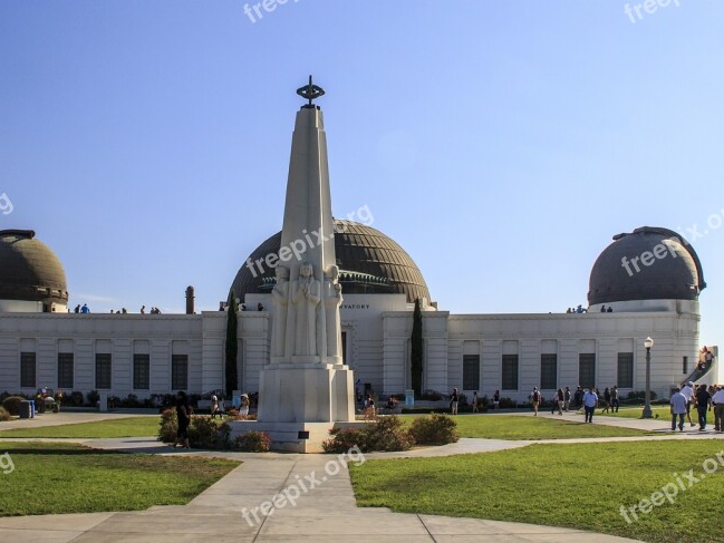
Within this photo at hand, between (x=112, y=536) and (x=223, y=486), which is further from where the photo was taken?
(x=223, y=486)

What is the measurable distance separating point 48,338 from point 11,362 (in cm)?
278

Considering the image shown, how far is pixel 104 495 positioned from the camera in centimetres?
1457

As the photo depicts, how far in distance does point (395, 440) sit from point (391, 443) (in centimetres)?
17

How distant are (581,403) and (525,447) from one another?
34247 mm

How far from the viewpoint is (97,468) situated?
18.4 meters

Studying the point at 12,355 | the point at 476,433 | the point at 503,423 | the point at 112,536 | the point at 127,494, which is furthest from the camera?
the point at 12,355

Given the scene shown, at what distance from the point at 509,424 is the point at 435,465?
736 inches

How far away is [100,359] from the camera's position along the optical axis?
202 ft

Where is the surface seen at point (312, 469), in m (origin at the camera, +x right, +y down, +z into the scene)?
(-0.96, 3.87, 18.98)

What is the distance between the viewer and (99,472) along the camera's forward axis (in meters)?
17.7

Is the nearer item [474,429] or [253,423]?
[253,423]

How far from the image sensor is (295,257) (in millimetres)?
26380

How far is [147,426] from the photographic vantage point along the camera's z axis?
36.4m

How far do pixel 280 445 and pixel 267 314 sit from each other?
123ft

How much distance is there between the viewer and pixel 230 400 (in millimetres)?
58481

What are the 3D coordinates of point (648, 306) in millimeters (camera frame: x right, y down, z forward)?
(18979, 2291, 65145)

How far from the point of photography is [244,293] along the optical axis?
229ft

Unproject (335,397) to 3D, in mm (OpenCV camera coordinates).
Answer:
(-717, 3371, 26053)

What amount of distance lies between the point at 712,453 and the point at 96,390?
151ft

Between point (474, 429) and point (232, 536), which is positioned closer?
point (232, 536)

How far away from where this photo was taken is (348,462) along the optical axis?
20.5 m

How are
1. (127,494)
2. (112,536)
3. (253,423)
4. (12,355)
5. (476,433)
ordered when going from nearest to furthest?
(112,536)
(127,494)
(253,423)
(476,433)
(12,355)
